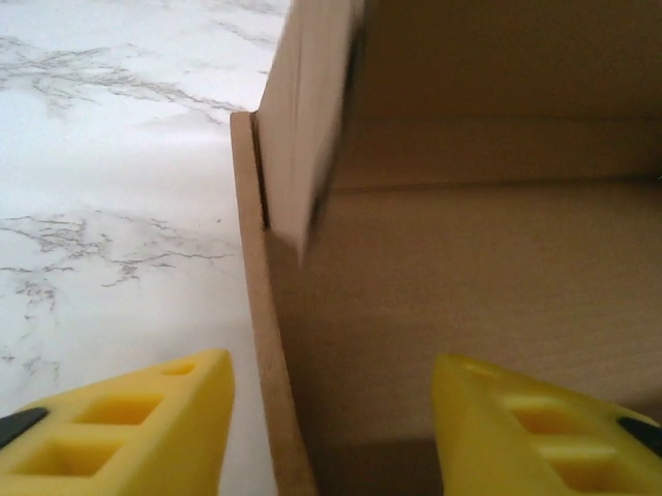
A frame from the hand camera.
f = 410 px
**Question:** Report fingertip-to-box at (x=494, y=242) range. In centimetres, please. Leave out the unit.
**Answer:** 12.7

